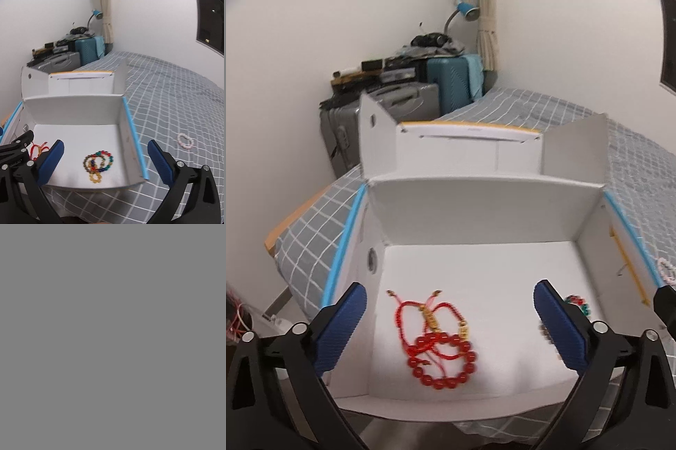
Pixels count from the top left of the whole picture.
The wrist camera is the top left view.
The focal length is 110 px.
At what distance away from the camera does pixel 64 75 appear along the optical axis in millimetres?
474

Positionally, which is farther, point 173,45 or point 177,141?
point 173,45

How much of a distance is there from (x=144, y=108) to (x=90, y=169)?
0.33m

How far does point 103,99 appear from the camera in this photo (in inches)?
11.87

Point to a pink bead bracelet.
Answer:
(185,143)

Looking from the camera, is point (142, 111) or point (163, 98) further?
point (163, 98)

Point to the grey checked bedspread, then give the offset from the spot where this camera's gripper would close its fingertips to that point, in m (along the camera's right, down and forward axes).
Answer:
(181,107), offset (0.393, -0.064, 0.372)

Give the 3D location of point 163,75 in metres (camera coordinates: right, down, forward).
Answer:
(0.447, -0.310, 0.795)

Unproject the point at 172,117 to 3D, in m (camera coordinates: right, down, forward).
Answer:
(0.268, 0.025, 0.420)

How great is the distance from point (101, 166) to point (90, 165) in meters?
0.03

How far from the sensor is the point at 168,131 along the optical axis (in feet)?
1.17

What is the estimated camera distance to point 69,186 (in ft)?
0.67

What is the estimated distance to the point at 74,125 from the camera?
1.164ft

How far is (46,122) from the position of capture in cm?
33.5

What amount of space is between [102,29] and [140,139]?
1183 mm

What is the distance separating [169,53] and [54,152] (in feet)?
4.08

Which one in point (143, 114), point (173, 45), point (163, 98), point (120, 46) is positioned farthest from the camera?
point (120, 46)

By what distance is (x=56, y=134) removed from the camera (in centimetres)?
31.8

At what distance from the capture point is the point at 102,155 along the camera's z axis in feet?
0.93
